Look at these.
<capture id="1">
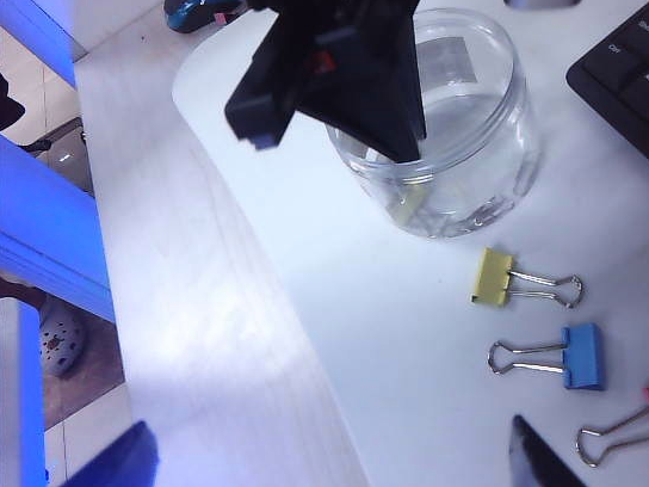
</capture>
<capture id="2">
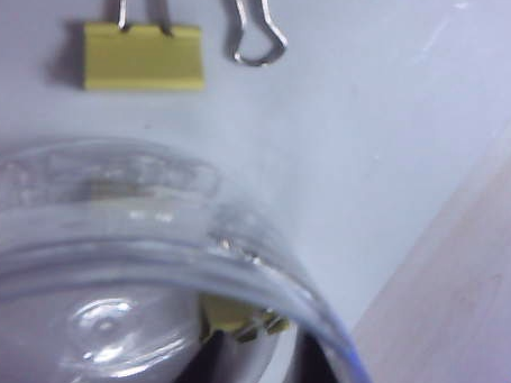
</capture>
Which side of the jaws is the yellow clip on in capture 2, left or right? Left.
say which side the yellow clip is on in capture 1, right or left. Right.
